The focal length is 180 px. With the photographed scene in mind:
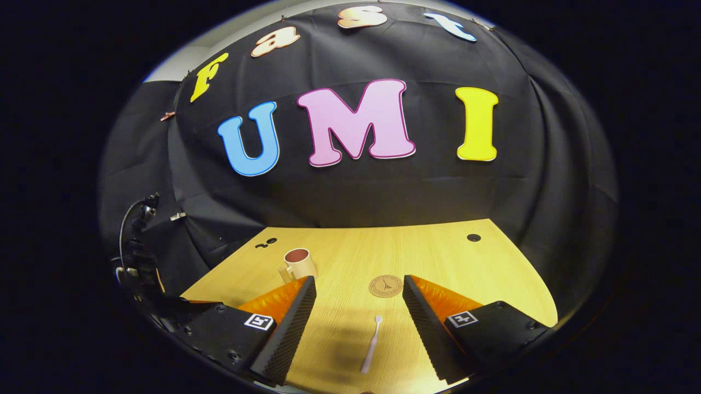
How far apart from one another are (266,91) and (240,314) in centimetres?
71.9

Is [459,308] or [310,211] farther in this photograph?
[310,211]

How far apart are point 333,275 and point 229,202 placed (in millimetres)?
693

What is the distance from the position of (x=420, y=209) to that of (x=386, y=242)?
19.1 centimetres

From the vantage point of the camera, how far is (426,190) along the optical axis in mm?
587

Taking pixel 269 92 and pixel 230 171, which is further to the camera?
pixel 230 171

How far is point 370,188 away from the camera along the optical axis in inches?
24.56

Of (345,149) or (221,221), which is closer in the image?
(345,149)

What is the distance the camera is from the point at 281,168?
631 millimetres

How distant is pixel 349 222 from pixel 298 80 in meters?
0.653

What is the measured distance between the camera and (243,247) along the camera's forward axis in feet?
2.190

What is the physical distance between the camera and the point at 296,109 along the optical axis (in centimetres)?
50.2

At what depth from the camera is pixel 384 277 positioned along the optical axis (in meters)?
0.423

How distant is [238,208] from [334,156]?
2.006 feet

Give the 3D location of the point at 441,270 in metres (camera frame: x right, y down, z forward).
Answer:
(0.240, 0.208, 0.397)

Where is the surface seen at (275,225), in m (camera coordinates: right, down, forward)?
(-0.375, 0.129, 0.807)

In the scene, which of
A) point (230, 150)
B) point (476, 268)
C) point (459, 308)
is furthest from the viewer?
point (230, 150)

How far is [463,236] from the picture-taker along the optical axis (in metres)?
0.516

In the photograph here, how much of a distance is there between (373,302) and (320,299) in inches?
5.21

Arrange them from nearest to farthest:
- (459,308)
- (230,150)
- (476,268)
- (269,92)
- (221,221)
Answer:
(459,308), (476,268), (269,92), (230,150), (221,221)

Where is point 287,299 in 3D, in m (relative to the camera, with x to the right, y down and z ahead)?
(-0.046, 0.078, 0.101)

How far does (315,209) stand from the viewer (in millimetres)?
710

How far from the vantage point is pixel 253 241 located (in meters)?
0.717
